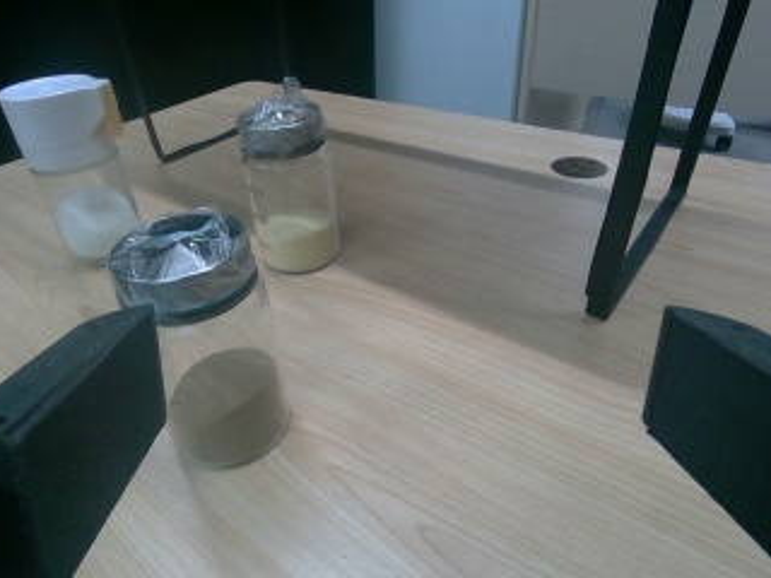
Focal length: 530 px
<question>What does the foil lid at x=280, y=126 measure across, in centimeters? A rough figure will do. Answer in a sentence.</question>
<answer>The true width of the foil lid at x=280, y=126 is 5 cm.</answer>
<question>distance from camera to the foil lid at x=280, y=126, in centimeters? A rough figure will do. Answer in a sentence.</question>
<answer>From the viewpoint of this photo, the foil lid at x=280, y=126 is 33 cm away.</answer>
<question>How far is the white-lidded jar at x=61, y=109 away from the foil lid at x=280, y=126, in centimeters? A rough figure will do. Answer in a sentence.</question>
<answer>The segment joining the white-lidded jar at x=61, y=109 and the foil lid at x=280, y=126 has a length of 15 cm.</answer>
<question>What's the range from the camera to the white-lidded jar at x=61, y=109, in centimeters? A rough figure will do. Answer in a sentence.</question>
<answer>Seen from the camera, the white-lidded jar at x=61, y=109 lies at a depth of 35 cm.</answer>
